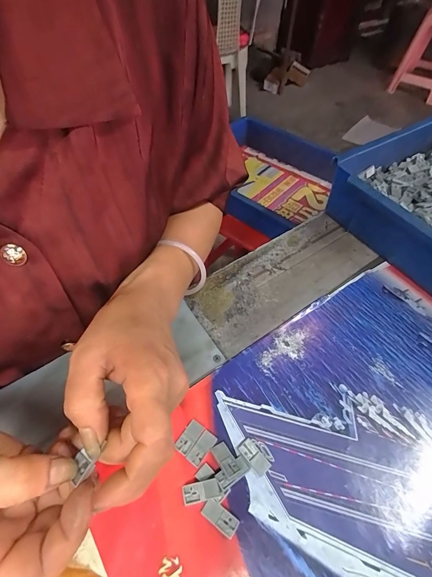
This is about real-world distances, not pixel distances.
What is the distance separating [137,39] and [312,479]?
0.34 m

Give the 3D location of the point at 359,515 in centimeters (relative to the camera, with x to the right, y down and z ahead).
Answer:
(11.2, 17.7, 23.6)

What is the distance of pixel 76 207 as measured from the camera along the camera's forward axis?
19.3 cm

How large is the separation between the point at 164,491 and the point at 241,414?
0.09 meters

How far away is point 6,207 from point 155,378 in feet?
0.44

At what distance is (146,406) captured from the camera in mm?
158

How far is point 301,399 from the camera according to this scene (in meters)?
0.29

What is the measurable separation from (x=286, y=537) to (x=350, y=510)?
0.182ft

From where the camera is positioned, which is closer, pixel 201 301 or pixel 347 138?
pixel 201 301

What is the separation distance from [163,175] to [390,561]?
1.106 ft

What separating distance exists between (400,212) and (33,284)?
13.86 inches

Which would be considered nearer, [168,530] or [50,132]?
[50,132]

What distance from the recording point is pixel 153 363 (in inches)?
6.76

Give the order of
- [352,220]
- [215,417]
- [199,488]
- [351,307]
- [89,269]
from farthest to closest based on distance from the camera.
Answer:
[352,220], [351,307], [215,417], [199,488], [89,269]

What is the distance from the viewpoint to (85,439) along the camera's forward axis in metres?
0.17

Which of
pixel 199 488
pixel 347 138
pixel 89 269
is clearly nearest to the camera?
pixel 89 269

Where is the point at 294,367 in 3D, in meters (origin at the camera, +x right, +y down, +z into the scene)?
(0.079, 0.079, 0.303)

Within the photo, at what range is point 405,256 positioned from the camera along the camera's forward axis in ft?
1.16

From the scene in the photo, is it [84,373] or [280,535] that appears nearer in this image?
[84,373]

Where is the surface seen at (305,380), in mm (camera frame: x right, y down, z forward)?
(88, 90, 296)

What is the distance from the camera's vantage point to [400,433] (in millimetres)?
271

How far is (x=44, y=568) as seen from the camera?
0.498ft

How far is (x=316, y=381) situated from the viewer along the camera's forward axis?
29.6cm
